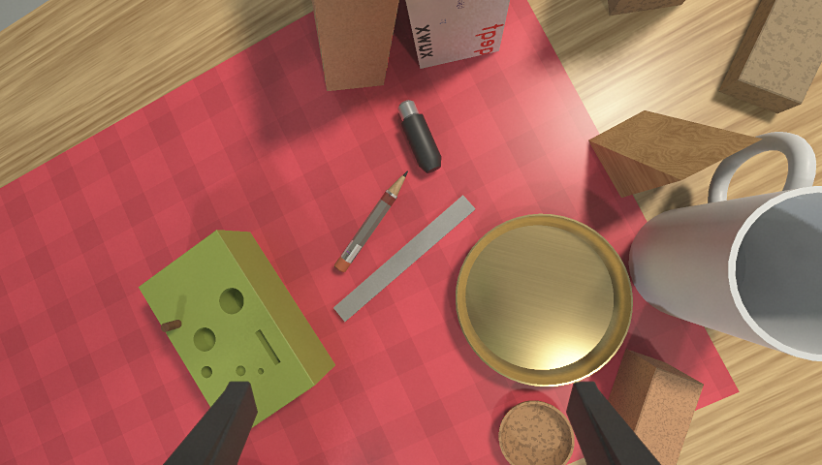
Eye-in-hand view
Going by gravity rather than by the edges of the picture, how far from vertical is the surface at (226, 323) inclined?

90 degrees

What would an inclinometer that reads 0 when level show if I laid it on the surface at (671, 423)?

0 degrees

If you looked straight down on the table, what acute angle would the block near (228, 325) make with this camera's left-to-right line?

55 degrees

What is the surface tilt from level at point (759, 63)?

0 degrees

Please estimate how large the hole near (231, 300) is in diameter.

2 centimetres

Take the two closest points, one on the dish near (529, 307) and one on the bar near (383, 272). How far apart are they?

2 centimetres

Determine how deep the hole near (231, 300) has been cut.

2 centimetres

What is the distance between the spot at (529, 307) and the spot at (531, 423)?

8 centimetres

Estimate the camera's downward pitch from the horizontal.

83 degrees

